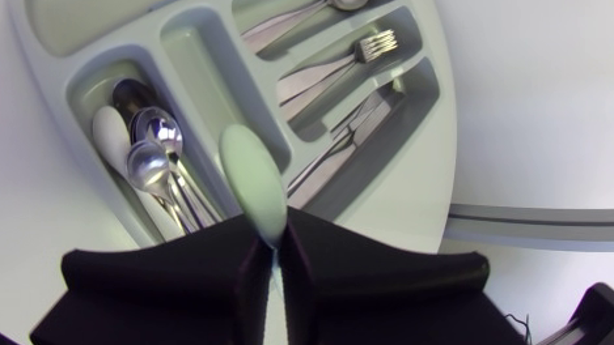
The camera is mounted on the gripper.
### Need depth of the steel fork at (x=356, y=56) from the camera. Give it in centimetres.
30.7

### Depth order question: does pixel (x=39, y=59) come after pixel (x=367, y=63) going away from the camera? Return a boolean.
false

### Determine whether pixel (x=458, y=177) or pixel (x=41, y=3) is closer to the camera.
pixel (x=41, y=3)

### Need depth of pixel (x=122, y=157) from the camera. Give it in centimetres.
15.4

